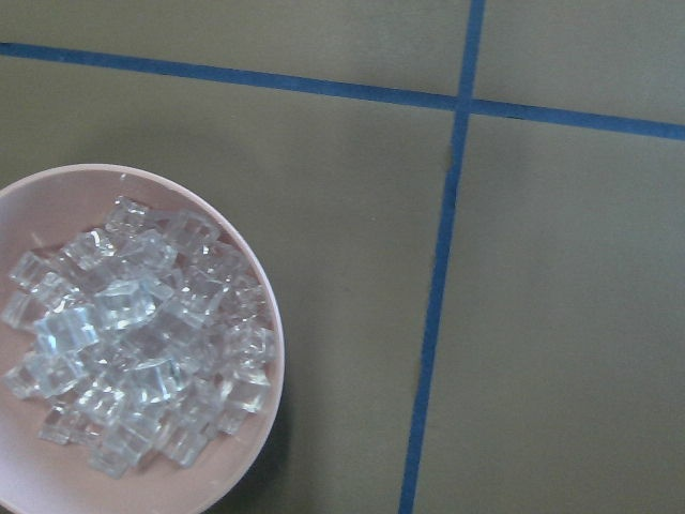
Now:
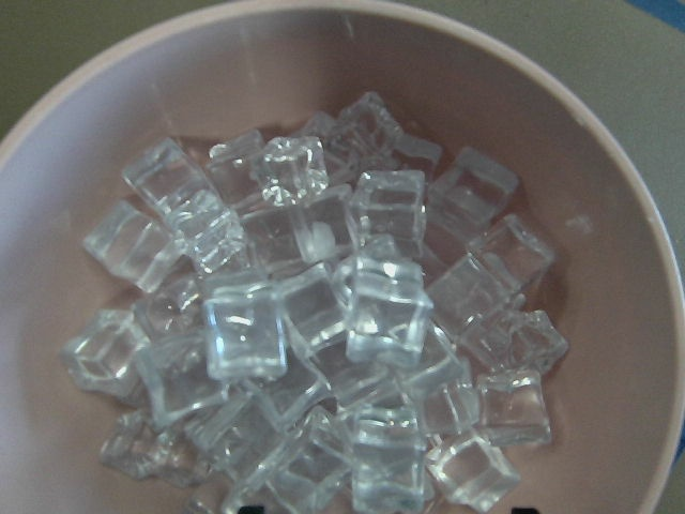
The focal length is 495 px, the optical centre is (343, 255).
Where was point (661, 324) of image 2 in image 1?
[256, 271]
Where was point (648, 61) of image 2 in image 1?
[313, 120]
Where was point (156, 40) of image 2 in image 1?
out of view
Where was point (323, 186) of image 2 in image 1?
[111, 252]
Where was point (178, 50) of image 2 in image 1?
out of view
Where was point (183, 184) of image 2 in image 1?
[41, 272]
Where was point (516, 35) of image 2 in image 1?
[231, 131]
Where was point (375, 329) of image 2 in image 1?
[118, 313]
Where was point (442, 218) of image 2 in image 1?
[180, 250]
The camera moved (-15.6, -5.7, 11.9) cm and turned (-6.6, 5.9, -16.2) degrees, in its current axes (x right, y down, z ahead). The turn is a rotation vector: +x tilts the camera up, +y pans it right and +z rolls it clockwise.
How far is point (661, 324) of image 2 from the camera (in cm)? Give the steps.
Same point in image 1: (256, 271)
Lens distortion: small
With the camera's turn undone = (256, 271) rotated by (6.6, -5.9, 16.2) degrees = (209, 181)
Disparity in x = 209 - 661 = -452 px
Pixels from centre = 209 - 343 = -134 px
Depth = (focal length * move right - pixels from centre * move ahead) / disparity = (495 * (-15.6) - (-134) * 11.9) / (-452) = (-7722 - (-1594.6)) / (-452) = -6127.4 / (-452) = 13.6 cm
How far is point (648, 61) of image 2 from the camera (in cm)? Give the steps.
Same point in image 1: (313, 120)
Lens distortion: small
With the camera's turn undone = (313, 120) rotated by (6.6, -5.9, 16.2) degrees = (309, 45)
Disparity in x = 309 - 648 = -339 px
Pixels from centre = 309 - 343 = -34 px
Depth = (focal length * move right - pixels from centre * move ahead) / disparity = (495 * (-15.6) - (-34) * 11.9) / (-339) = (-7722 - (-404.6)) / (-339) = -7317.4 / (-339) = 21.6 cm
